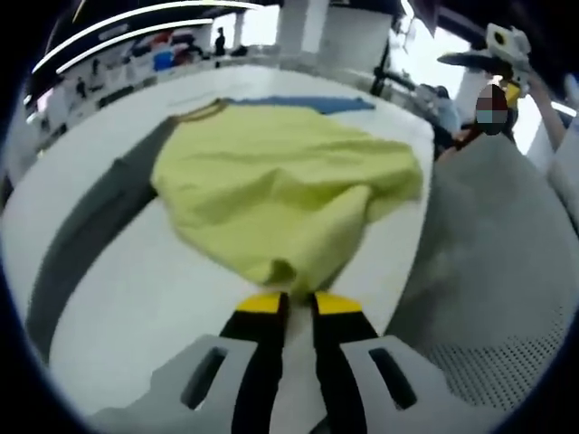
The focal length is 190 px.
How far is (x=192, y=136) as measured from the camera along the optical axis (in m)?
0.25

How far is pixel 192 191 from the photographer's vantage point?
0.16 m

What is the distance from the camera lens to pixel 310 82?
648 millimetres

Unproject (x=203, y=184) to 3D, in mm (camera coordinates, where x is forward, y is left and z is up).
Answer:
(166, 88, 26)

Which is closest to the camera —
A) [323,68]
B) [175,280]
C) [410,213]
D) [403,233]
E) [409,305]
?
[175,280]

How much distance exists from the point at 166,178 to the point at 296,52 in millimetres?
4550

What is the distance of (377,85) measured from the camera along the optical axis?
0.82 meters

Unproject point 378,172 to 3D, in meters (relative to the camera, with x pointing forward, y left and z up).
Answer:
(0.187, -0.087, 0.043)

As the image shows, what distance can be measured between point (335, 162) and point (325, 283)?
5.21 inches

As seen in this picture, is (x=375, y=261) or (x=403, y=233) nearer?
(x=375, y=261)

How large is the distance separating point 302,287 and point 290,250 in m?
0.03

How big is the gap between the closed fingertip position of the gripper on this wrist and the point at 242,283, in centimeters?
3.5

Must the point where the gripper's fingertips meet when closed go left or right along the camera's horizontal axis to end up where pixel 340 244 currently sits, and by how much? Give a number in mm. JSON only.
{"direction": "right", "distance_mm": 35}

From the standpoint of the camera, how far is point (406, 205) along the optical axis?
0.687ft

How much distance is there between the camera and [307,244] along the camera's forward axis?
0.11 m

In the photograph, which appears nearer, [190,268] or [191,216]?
[190,268]

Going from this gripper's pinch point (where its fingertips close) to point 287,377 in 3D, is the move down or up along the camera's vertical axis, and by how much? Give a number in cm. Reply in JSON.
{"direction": "down", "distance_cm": 5.1}

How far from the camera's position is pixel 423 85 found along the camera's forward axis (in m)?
0.59

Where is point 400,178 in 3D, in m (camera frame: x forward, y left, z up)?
(0.198, -0.121, 0.039)

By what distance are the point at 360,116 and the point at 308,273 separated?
440 millimetres

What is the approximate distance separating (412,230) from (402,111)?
26.40 inches

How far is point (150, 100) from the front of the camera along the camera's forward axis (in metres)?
0.41

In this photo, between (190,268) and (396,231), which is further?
(396,231)

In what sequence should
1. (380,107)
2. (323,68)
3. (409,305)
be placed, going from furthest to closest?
1. (323,68)
2. (380,107)
3. (409,305)

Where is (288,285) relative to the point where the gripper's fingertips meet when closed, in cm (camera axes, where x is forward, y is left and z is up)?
(0.4, 0.3, -0.1)

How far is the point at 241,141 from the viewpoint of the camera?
0.786 feet

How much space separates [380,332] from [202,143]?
29.1cm
